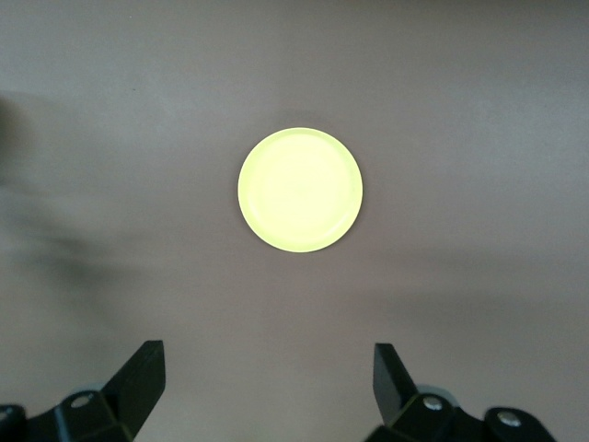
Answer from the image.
distance from camera to the yellow plate near 299,190? Use cm. Use a full sentence.
The yellow plate near 299,190 appears at a camera distance of 54.3 cm.
distance from camera to the point at 17,241? Use cm. Use a full sentence.
The point at 17,241 appears at a camera distance of 58.7 cm.
distance from camera to the point at 230,70? Use cm. Use a full sentence.
The point at 230,70 appears at a camera distance of 52.5 cm.
distance from camera to the point at 511,319? Use cm. Use a full sentence.
The point at 511,319 appears at a camera distance of 56.4 cm.
distance from camera to the point at 400,205? Use cm. Use a full sentence.
The point at 400,205 appears at a camera distance of 54.4 cm.
